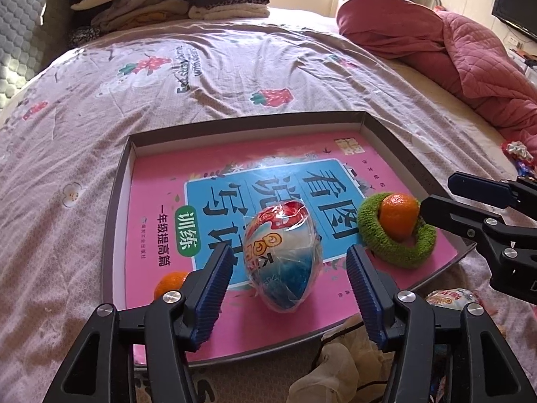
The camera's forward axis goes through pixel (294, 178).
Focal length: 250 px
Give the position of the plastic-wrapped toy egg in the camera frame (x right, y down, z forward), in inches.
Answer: (-0.2, 1.5, 5.1)
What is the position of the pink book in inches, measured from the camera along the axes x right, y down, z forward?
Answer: (-5.2, 0.2, 8.2)
